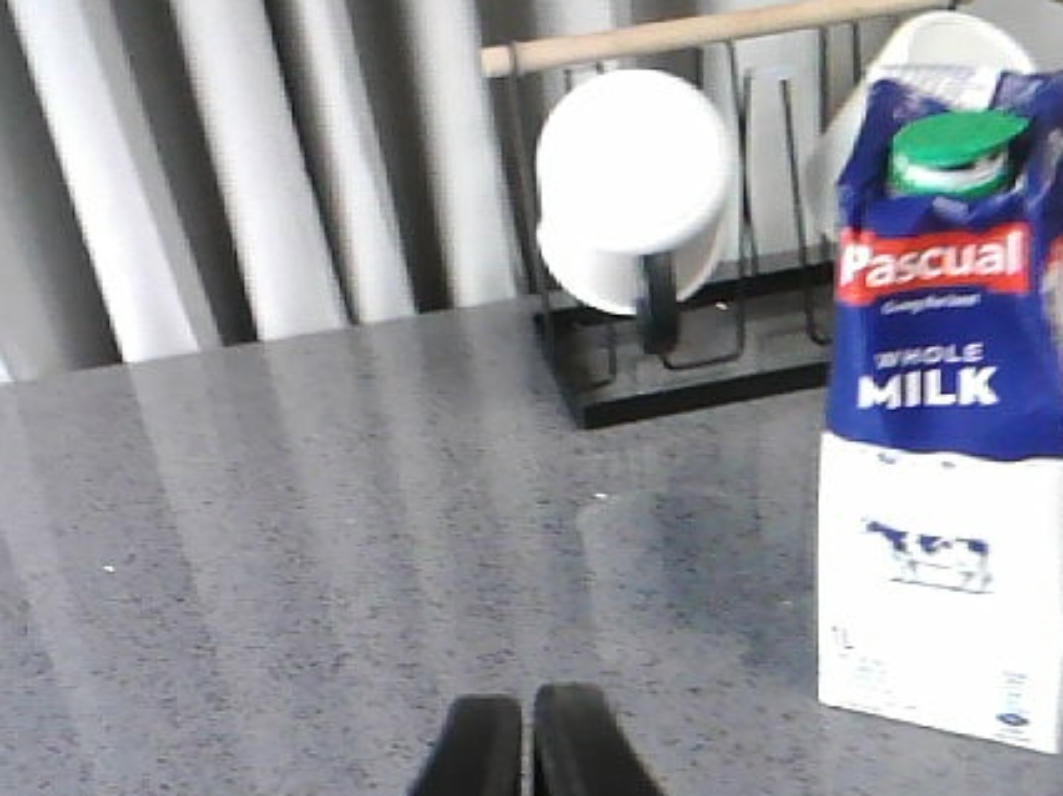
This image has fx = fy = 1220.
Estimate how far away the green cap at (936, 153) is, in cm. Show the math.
True size ~ 2.9 cm
Edges: (892, 153), (1006, 153)
Size in pixels = 1006 - 892 = 114 px
Depth = focal length * true size / size in pixels = 1220 * 2.9 / 114 = 31.0 cm
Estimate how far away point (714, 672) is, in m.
0.447
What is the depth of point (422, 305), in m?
0.812
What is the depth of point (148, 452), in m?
0.659
